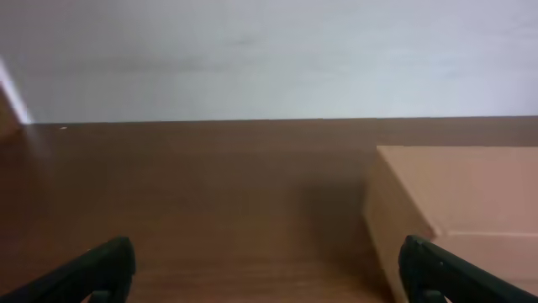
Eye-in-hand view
Give the horizontal offset in the image from the fingertips to the tan cardboard box at (x=452, y=194).
Answer: Right by 15.1 centimeters.
Is the tan cardboard box at (x=452, y=194) beyond where the jaws end up after a 7 centimeters advance along their pointing direction? (yes/no)
Answer: Yes.
